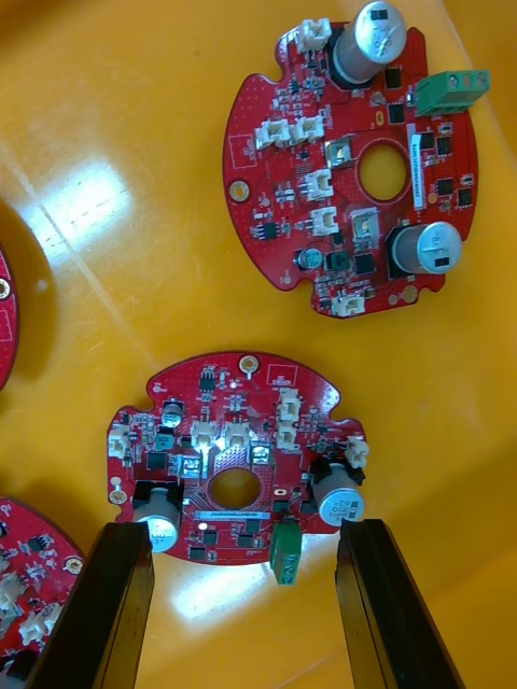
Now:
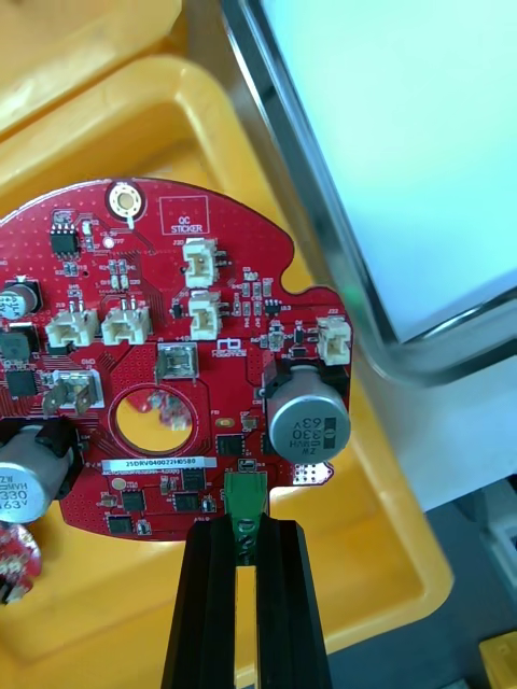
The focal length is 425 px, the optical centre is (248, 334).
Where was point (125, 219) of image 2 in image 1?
moved
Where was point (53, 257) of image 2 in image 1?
moved
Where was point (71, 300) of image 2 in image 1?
moved
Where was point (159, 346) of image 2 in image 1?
moved
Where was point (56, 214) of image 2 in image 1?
moved
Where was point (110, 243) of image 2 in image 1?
moved
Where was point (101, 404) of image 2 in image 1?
moved
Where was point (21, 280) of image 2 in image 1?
moved
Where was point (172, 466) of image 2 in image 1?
moved
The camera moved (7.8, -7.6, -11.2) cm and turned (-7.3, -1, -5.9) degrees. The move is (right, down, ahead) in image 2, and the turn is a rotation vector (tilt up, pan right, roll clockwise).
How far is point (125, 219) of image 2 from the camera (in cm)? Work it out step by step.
Same point in image 1: it moved, so can't triangulate
Depth by eye ≈ 9.3 cm
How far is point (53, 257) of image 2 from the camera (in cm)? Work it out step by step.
Same point in image 1: it moved, so can't triangulate
Depth by eye ≈ 9.6 cm
